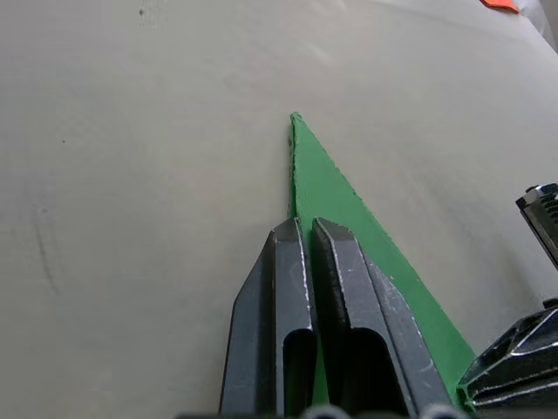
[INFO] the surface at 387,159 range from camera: 6 in
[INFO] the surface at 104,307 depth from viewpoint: 3 in
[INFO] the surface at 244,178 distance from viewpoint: 4 in
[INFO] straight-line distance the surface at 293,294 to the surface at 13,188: 3 in
